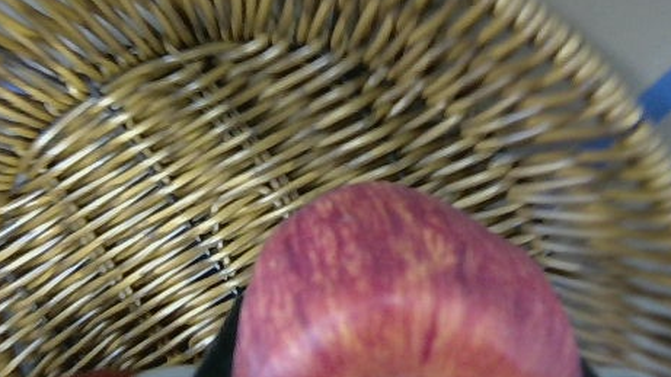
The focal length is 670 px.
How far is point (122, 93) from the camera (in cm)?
19.9
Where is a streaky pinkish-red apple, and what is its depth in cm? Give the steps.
Position in the image: (405, 315)
Edge pixels: (239, 322), (569, 322)
Size in the image = 569 - 239 = 330 px
True size ≈ 5.6 cm
Distance = focal length × true size / size in the image = 670 × 5.6 / 330 = 11.4 cm
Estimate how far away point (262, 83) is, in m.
0.197
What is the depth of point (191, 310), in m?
0.214
